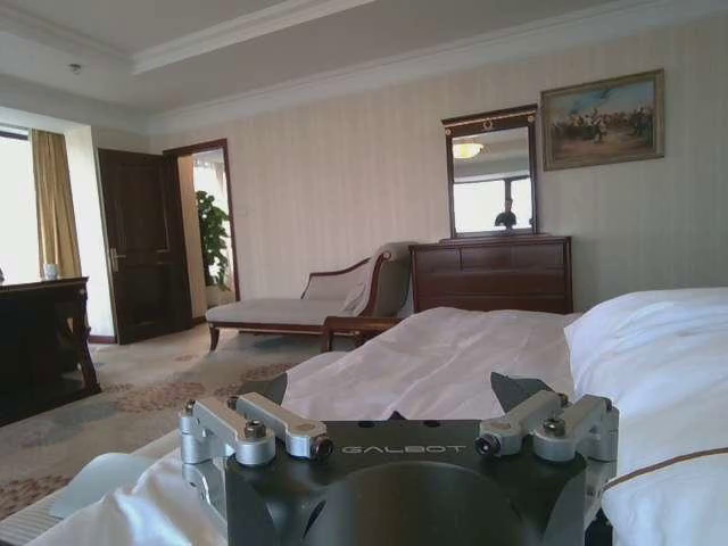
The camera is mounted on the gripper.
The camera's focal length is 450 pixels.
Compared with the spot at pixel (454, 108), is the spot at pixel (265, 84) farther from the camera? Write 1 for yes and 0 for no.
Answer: 1
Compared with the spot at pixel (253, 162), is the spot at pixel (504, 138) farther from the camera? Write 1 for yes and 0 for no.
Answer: 0
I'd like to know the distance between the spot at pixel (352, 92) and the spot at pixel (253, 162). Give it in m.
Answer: 1.19 metres.
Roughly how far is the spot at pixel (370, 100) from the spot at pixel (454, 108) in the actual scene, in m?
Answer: 0.74 metres.
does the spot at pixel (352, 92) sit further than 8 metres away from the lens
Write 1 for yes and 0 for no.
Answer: 0
